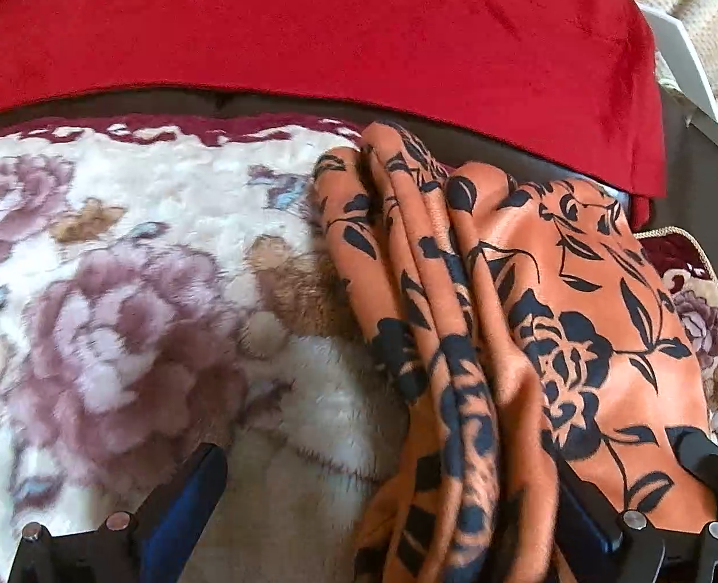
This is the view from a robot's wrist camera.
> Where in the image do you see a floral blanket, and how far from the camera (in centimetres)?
[102, 295], 14 centimeters
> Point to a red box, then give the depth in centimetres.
No red box in this image
